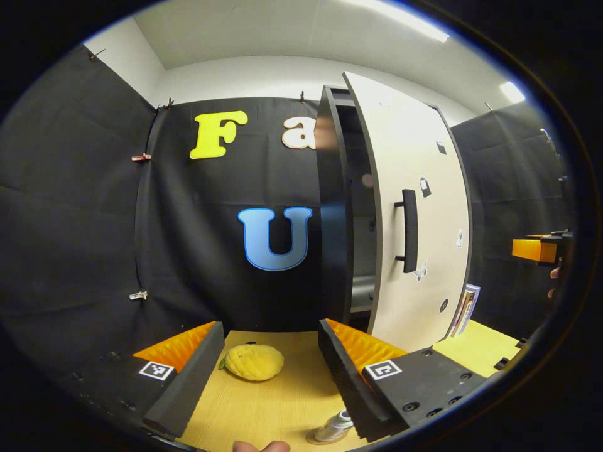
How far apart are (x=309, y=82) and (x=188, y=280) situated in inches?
55.28

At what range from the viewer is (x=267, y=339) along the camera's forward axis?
0.721 m

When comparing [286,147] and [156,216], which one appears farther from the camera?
[286,147]

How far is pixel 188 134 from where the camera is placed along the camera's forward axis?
74.2 centimetres

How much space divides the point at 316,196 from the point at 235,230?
38.1cm

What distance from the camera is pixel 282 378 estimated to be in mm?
458

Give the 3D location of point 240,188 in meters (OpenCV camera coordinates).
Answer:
(-0.254, -0.180, 0.801)

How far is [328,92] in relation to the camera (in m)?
0.437

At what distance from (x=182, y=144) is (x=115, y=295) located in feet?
2.603

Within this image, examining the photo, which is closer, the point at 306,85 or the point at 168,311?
the point at 168,311

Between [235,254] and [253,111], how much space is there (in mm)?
793

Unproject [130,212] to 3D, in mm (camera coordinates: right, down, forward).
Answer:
(-683, -67, 594)

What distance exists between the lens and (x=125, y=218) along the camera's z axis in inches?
22.14

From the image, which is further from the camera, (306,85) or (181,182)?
(306,85)

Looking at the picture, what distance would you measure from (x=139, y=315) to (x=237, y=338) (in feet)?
1.456

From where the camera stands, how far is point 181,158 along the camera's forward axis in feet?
2.421

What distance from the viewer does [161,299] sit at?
2.239 ft

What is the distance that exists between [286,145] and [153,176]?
0.630m

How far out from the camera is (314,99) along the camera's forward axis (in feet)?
3.017

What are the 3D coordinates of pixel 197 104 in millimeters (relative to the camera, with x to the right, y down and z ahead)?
(-507, -733, 759)

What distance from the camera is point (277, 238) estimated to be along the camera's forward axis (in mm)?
819
